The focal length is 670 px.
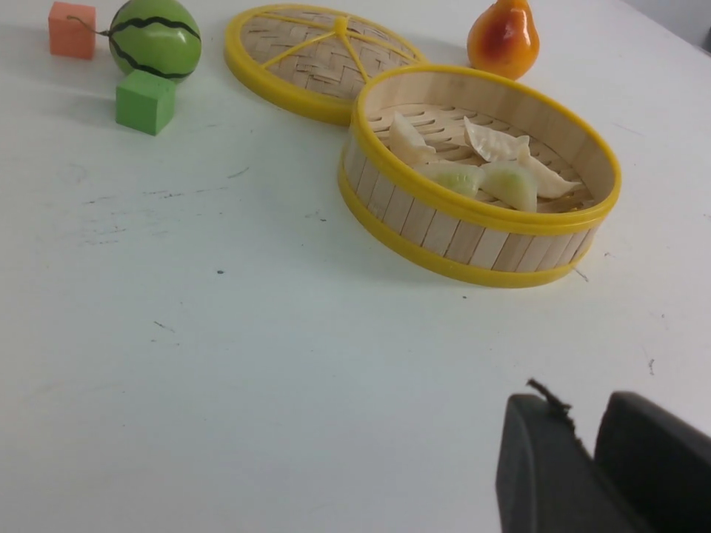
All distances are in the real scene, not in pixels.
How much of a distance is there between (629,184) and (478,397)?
35.9cm

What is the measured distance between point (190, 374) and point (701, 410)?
1.117 feet

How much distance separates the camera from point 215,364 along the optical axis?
1.271 ft

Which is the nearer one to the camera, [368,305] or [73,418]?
[73,418]

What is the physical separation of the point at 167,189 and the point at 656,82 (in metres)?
0.693

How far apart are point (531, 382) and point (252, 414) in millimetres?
187

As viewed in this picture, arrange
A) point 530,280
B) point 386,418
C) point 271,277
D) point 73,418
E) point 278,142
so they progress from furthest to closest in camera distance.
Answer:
point 278,142 → point 530,280 → point 271,277 → point 386,418 → point 73,418

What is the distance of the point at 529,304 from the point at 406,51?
0.347 m

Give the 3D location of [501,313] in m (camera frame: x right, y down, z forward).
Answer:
(0.104, 0.034, 0.487)

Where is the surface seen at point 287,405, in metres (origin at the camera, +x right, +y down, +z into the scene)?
(-0.039, 0.079, 0.380)

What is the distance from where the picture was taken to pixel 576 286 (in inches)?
21.02

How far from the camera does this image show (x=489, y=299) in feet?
1.623

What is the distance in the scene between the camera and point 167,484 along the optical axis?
12.83 inches

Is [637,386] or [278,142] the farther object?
[278,142]

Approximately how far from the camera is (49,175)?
47.1 centimetres

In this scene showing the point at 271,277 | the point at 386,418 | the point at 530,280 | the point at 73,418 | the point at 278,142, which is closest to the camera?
the point at 73,418

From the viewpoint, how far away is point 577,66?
0.880m

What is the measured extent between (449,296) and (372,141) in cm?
12.7

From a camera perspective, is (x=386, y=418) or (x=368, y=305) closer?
(x=386, y=418)

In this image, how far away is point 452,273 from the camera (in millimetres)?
499

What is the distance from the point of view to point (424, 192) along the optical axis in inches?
18.52

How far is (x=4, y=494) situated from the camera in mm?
302

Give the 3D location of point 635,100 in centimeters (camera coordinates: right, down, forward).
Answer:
(33.9, -20.2, 84.2)
